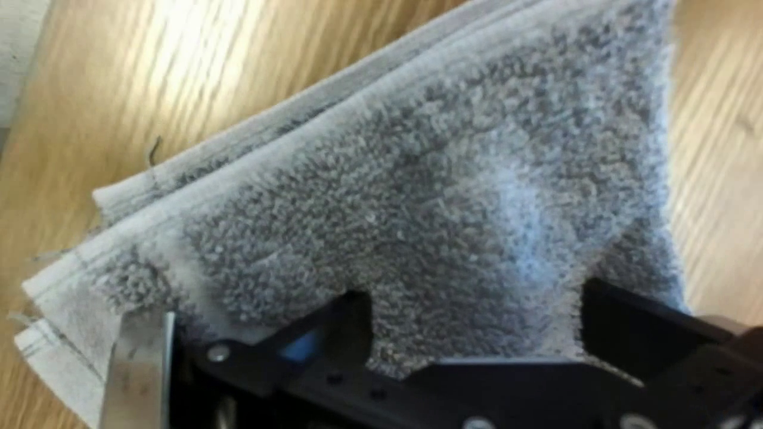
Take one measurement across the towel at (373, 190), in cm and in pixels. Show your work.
True span ≈ 16.6 cm
Endpoints: (96, 203), (667, 178)
Span in the image = √((667 - 96)² + (203 - 178)²) = 572 px
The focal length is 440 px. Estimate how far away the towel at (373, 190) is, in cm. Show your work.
Distance from the camera = focal length · true span / span in the image = 440 · 16.6 / 572 = 12.8 cm
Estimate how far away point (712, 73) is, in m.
0.14
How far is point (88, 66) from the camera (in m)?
0.12
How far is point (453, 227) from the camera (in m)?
0.13
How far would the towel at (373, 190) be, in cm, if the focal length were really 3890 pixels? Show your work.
Distance from the camera = focal length · true span / span in the image = 3890 · 16.6 / 572 = 112.9 cm
